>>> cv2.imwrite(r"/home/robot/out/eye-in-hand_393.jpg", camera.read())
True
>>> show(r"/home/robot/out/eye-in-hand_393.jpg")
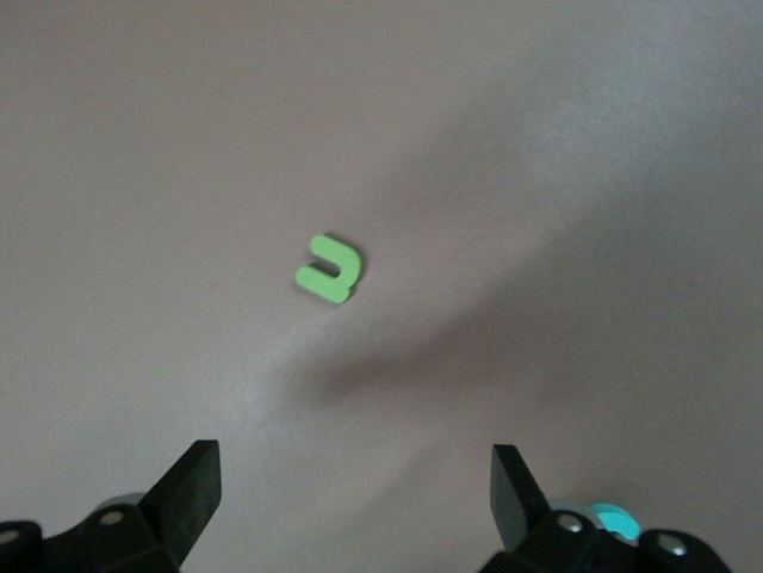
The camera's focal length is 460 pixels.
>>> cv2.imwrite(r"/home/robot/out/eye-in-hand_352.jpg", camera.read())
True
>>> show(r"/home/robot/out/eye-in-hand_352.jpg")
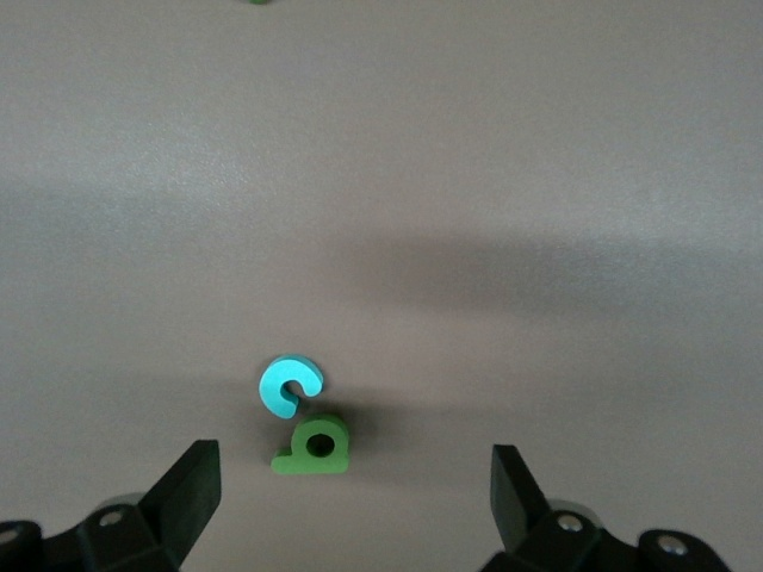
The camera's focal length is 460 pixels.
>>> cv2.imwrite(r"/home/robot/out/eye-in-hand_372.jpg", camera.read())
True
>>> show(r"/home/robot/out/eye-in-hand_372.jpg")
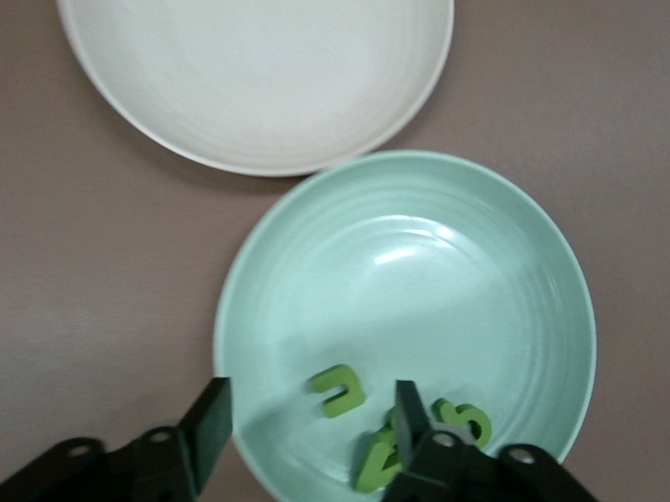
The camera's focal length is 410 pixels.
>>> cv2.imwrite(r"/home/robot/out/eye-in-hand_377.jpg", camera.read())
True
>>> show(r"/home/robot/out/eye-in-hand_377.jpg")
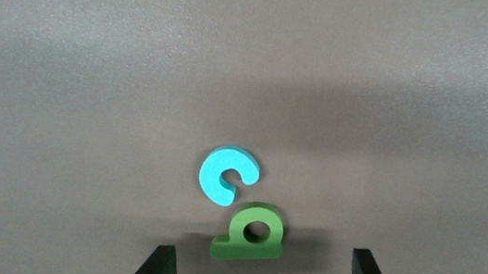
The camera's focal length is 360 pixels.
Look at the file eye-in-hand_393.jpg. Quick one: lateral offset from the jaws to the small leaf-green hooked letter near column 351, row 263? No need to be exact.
left: 4 mm
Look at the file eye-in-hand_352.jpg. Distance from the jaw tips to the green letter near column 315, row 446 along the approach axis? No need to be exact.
36 mm
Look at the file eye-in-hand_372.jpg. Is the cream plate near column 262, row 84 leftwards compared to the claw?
yep
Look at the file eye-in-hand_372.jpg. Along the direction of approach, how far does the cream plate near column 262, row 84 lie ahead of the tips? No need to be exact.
66 mm
